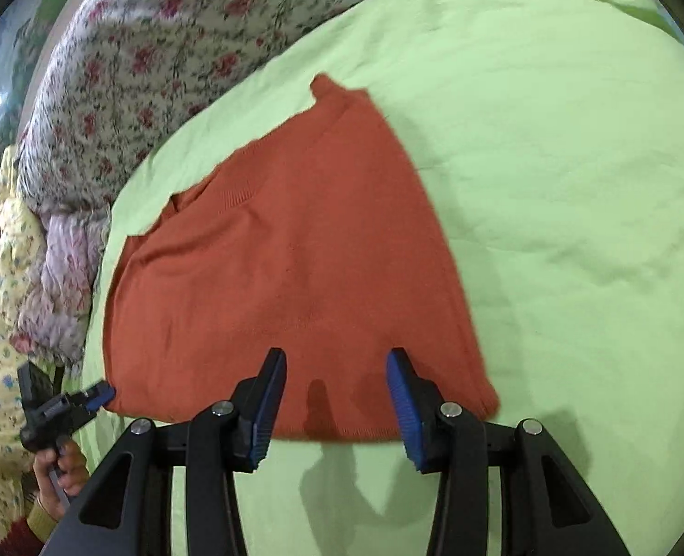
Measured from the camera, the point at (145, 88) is 29.6 centimetres away.
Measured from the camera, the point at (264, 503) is 14.8 centimetres away.
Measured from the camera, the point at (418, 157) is 17.3 centimetres away.
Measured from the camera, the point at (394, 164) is 16.0 centimetres away.
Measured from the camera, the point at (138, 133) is 37.2 centimetres away.
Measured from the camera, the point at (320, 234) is 17.8 centimetres away.
